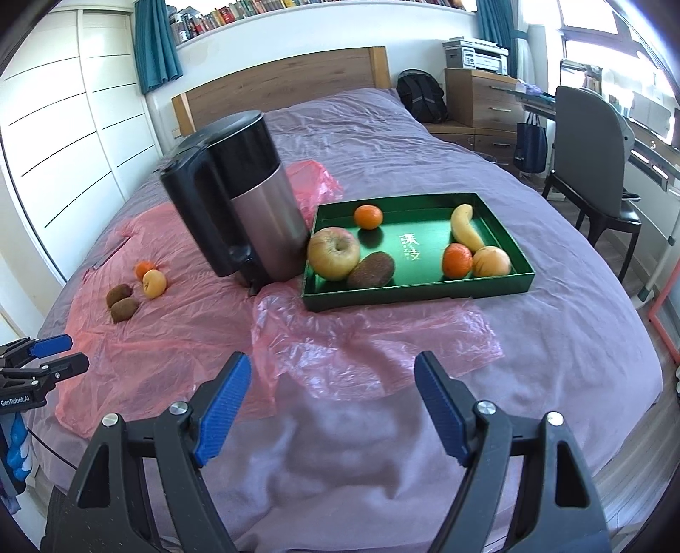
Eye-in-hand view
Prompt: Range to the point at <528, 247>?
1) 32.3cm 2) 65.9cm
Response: 1

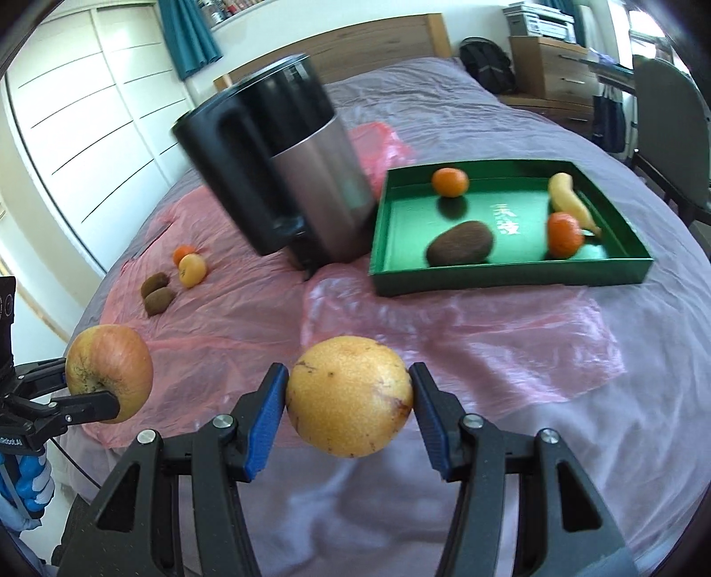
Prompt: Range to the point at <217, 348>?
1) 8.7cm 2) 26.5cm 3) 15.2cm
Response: 2

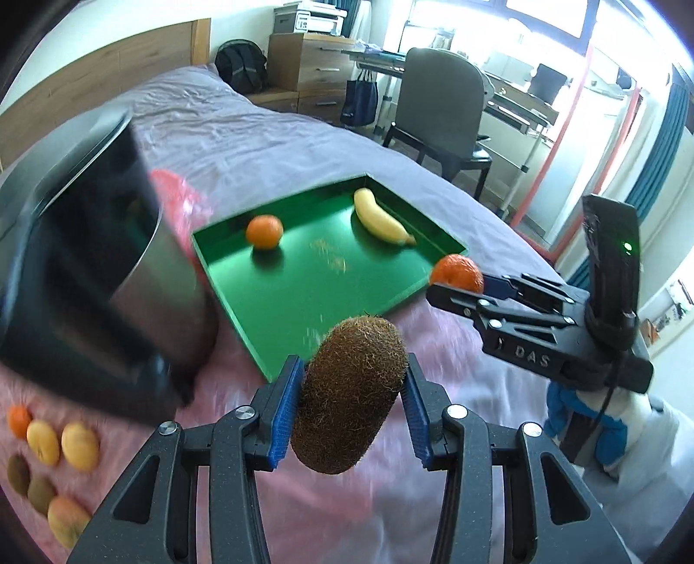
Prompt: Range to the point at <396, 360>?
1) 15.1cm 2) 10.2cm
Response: 2

